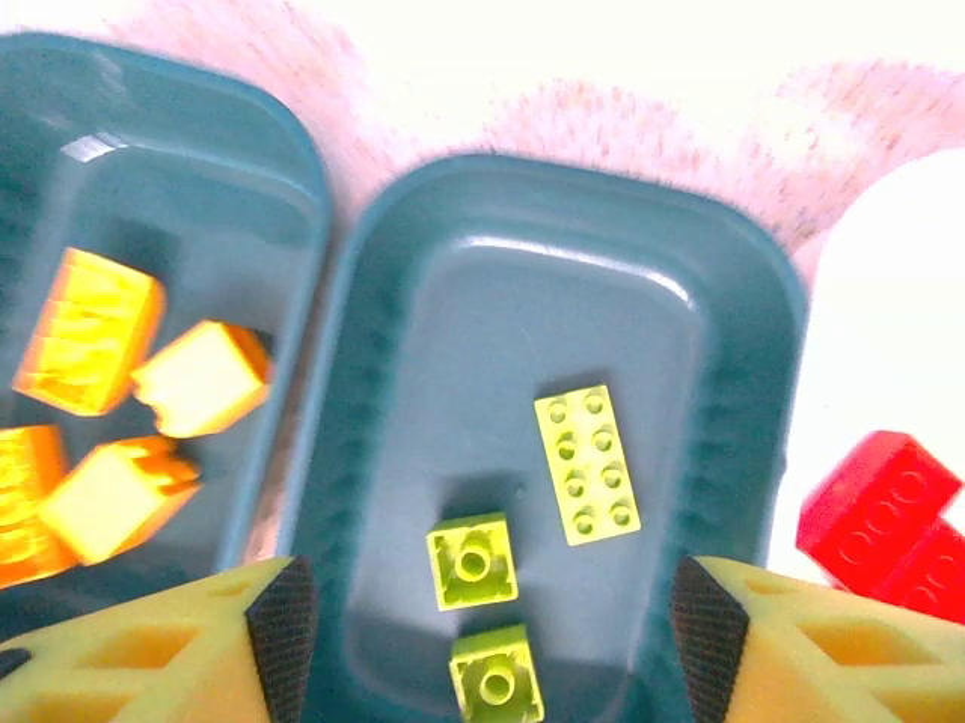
> With the least rotation, the arm should get the red lego @ (884, 503) off the edge of the image. Should the camera yaw left or right?
Left.
> If the image were rotated by two quarter turns, would the red lego @ (884, 503) sit on the left or right?
Left.
